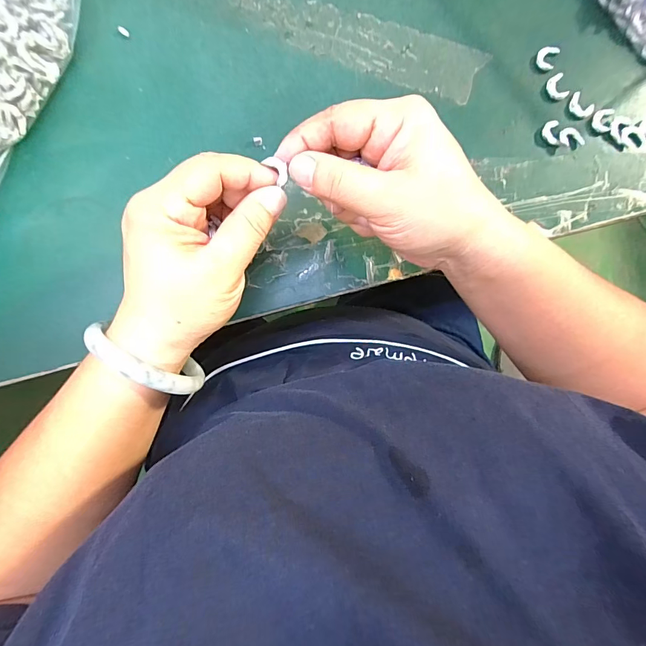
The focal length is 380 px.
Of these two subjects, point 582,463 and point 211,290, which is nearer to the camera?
point 582,463

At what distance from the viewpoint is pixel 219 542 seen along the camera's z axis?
138 millimetres

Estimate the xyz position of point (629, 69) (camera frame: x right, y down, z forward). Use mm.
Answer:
(230, -191, 288)

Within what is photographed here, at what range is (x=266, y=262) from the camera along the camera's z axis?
27.5cm

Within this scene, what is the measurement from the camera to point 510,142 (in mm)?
286

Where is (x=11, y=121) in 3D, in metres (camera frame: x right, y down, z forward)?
(-0.205, -0.132, 0.252)

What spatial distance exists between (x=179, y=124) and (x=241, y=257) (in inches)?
5.91

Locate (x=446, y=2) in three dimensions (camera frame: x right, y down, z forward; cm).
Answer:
(9.2, -23.9, 28.6)

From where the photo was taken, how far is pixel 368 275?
0.28 m

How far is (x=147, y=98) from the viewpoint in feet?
0.90

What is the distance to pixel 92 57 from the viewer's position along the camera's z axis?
10.58 inches

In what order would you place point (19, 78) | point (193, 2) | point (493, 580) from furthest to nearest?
1. point (193, 2)
2. point (19, 78)
3. point (493, 580)

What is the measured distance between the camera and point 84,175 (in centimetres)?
27.0

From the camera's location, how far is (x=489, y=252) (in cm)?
20.0

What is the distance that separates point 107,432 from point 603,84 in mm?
409

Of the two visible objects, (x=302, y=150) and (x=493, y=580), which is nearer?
(x=493, y=580)

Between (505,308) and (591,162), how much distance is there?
16.0 centimetres

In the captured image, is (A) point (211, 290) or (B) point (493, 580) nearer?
(B) point (493, 580)

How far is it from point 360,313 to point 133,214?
24.0cm

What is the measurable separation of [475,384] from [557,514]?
0.07 metres

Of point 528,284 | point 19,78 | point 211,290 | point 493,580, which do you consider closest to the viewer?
point 493,580

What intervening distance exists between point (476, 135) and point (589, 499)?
0.25m

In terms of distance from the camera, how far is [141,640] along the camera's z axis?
0.12m
